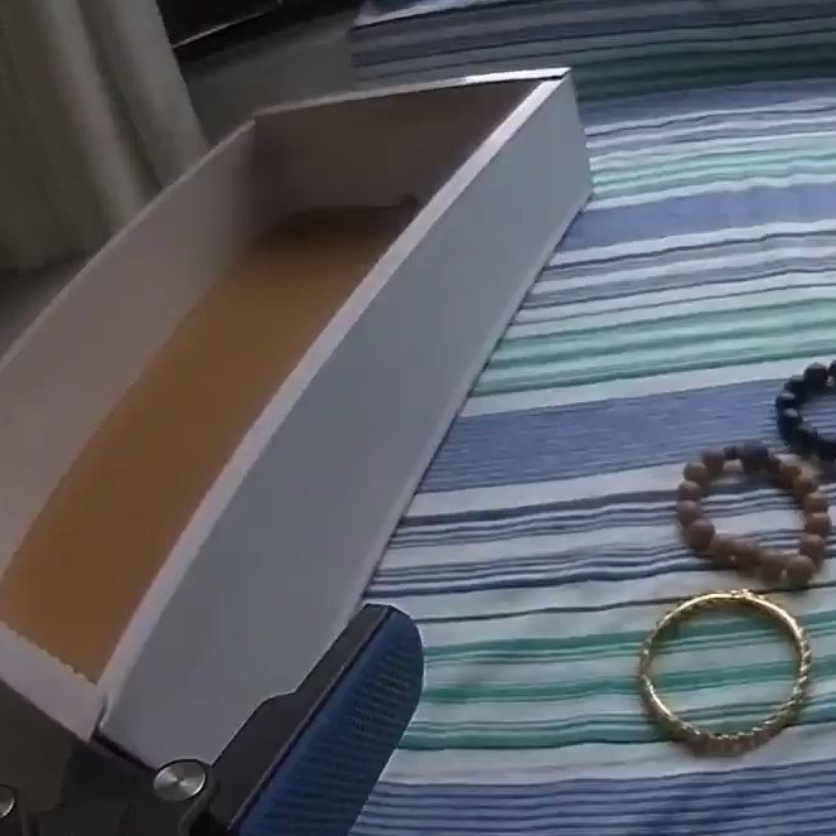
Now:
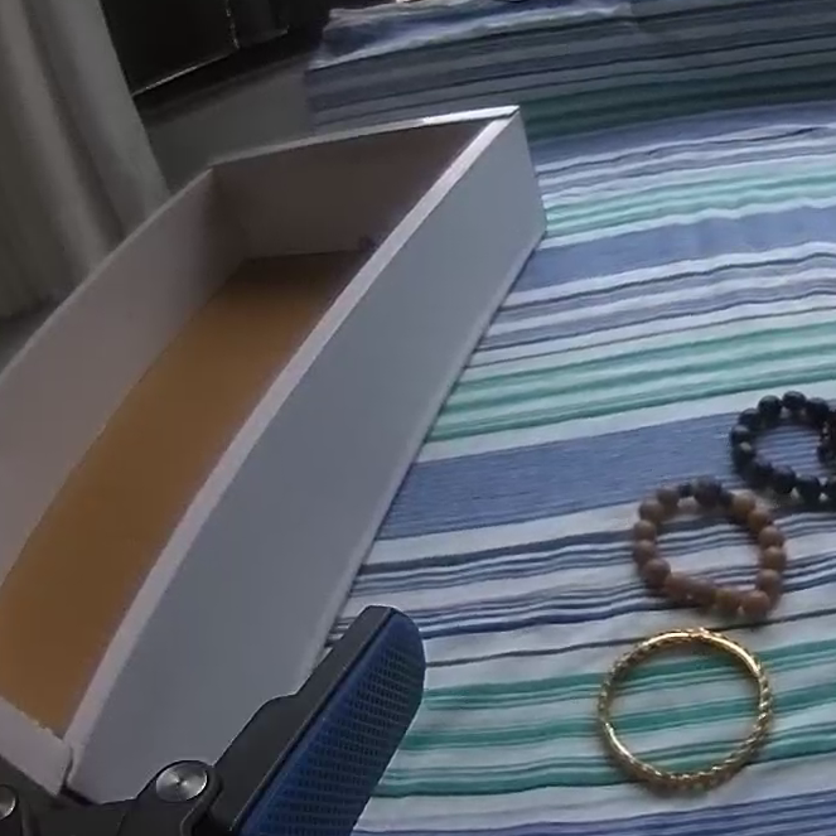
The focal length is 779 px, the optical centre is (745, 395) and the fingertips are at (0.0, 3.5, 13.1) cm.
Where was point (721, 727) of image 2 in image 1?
[762, 688]
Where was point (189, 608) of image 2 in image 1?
[232, 555]
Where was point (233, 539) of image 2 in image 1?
[278, 488]
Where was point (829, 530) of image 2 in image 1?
out of view
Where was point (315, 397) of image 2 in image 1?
[365, 349]
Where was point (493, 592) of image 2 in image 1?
[536, 548]
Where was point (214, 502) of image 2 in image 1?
[256, 454]
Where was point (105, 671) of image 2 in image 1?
[141, 618]
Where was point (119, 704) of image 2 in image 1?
[156, 650]
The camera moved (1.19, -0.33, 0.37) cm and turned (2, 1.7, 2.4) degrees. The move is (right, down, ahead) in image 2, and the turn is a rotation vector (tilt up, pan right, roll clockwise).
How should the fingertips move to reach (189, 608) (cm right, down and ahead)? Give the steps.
In image 1: (232, 555)
Lens distortion: too large to triangulate
Estimated depth ≈ 22.9 cm
Right of the camera ≈ -20.8 cm
Down from the camera ≈ 8.0 cm
Offset = (right, down, depth) − fingertips = (-20.8, 8.0, 22.9) − (0.0, 3.5, 13.1) = (-20.8, 4.5, 9.8) cm
Would closing now pinch that exact spot? no
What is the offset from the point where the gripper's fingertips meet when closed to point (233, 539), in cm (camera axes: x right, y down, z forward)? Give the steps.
In image 1: (278, 488)
Lens distortion: too large to triangulate
Estimated depth ≈ 25.8 cm
Right of the camera ≈ -20.4 cm
Down from the camera ≈ 5.7 cm
Offset = (right, down, depth) − fingertips = (-20.4, 5.7, 25.8) − (0.0, 3.5, 13.1) = (-20.4, 2.2, 12.7) cm
Would closing now pinch that exact spot? no
